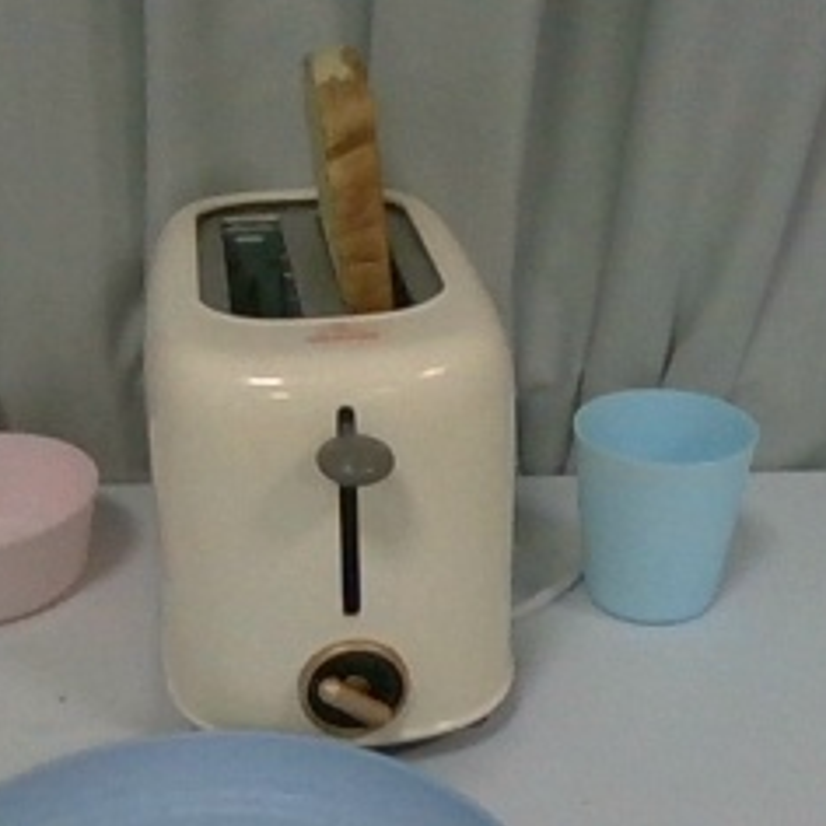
The toaster at x=330, y=446 — how wide is it in reality? 4.9 inches
Determine whether the toaster at x=330, y=446 or the blue cup at x=635, y=575 is closer to the camera. The toaster
Do you know how wide the blue cup at x=635, y=575 is? 2.6 inches
Need to know how long the toaster at x=330, y=446 is before moving on. 7.5 inches
